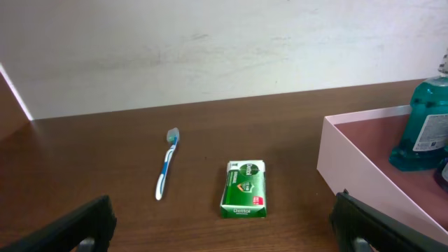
- If the box drawn around the green packet at (243, 200) is expanded until it covers the teal mouthwash bottle at (418, 153) too, which vertical edge of the box stays where it was, the right or left one?
[A] left
[B] right
- [A] left
- If someone behind the camera can't find the teal mouthwash bottle at (418, 153), should I say check to the left or right of the green packet at (243, 200)?
[A] right
[B] left
- [A] right
